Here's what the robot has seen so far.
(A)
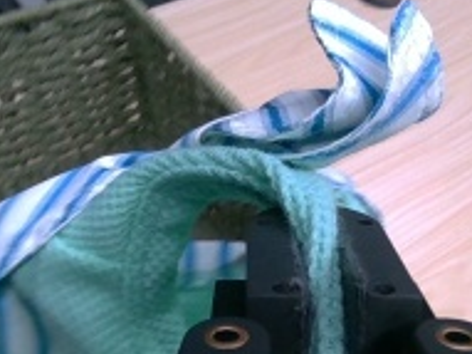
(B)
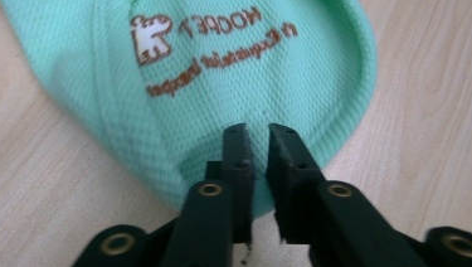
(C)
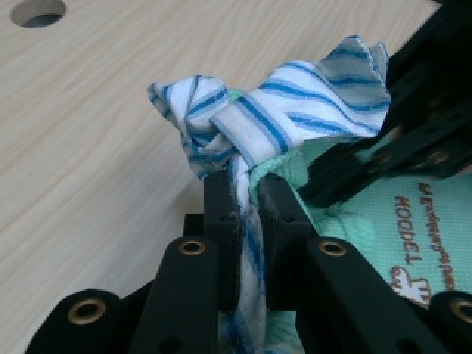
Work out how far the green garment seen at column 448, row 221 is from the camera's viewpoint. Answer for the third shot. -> Approx. 210 millimetres.
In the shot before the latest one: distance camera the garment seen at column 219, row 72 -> Approx. 105 millimetres.
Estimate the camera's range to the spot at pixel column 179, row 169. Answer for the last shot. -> Approx. 213 millimetres.
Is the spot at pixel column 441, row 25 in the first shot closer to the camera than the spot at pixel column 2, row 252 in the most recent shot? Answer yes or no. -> No.
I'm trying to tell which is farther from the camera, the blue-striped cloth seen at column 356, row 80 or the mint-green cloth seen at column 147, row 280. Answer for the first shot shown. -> The mint-green cloth.
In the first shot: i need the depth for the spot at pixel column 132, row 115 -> Approx. 377 millimetres.
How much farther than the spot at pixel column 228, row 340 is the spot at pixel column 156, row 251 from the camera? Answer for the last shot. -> Approx. 100 millimetres.
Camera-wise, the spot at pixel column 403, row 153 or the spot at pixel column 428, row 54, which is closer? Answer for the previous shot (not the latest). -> The spot at pixel column 403, row 153.
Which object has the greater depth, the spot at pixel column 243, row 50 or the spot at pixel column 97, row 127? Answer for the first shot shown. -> The spot at pixel column 243, row 50.
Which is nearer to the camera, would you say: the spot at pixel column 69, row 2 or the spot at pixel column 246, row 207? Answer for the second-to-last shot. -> The spot at pixel column 246, row 207.
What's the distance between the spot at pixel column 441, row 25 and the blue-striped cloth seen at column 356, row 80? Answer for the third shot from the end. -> Approx. 454 millimetres.
